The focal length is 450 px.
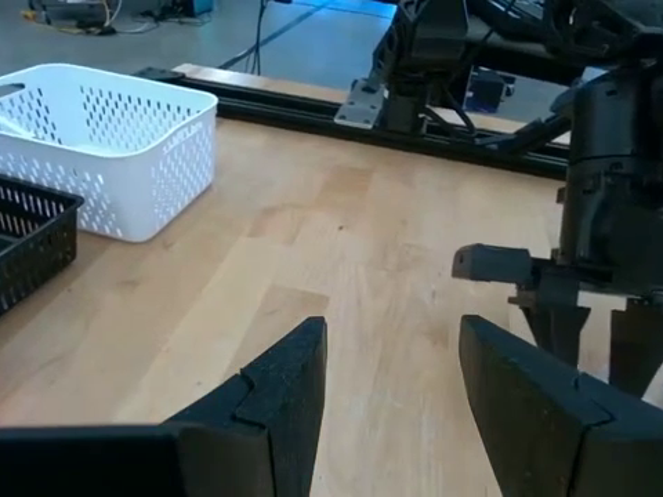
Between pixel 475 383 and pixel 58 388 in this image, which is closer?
pixel 475 383

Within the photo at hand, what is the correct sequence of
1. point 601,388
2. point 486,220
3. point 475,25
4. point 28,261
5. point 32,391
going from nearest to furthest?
point 601,388 < point 32,391 < point 28,261 < point 486,220 < point 475,25

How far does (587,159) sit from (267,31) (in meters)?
4.215

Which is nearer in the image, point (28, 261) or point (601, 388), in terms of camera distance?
point (601, 388)

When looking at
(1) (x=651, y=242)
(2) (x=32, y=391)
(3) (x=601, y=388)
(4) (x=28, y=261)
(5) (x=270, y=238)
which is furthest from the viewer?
(5) (x=270, y=238)

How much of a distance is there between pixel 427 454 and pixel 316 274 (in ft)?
0.543

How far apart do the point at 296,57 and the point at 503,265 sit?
11.567ft

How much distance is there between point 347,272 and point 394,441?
149mm

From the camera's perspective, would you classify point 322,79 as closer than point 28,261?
No

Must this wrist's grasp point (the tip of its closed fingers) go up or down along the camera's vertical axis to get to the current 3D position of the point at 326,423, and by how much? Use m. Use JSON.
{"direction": "down", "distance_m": 0.084}

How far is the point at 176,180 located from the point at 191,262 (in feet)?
0.246

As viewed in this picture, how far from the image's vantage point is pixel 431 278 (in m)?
0.376

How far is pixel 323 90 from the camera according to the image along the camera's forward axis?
0.698 metres

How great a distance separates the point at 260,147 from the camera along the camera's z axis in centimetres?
54.2

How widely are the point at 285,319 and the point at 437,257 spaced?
15.4 cm

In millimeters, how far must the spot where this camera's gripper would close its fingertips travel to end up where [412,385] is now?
197

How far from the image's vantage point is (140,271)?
1.166 feet

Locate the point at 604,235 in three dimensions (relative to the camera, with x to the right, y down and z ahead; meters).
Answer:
(0.144, -0.007, 0.228)

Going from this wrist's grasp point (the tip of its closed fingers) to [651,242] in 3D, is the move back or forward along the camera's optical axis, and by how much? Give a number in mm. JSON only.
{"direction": "forward", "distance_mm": 100}

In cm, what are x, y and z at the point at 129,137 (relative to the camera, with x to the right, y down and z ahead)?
(-21.3, -11.7, 48.0)

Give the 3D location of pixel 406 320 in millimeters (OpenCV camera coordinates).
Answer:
(57, 55, 334)

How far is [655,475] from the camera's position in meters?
0.045

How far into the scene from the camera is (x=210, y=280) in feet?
1.158

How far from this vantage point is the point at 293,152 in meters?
0.536

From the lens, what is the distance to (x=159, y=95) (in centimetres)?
44.4

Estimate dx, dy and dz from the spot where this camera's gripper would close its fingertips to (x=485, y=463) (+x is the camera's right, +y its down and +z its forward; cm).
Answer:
(7.4, 10.3, 14.2)

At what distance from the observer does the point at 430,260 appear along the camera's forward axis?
39.5 cm
